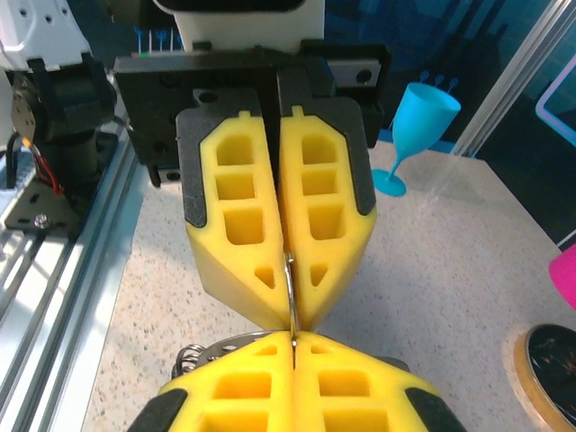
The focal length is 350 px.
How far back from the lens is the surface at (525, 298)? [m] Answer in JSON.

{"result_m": 0.506}

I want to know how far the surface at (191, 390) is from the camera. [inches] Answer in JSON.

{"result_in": 2.5}

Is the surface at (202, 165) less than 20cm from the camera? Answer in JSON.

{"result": true}

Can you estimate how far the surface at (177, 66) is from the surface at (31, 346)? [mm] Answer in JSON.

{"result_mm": 299}

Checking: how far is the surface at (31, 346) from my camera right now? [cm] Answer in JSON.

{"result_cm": 29.4}

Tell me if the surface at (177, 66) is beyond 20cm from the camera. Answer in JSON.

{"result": false}

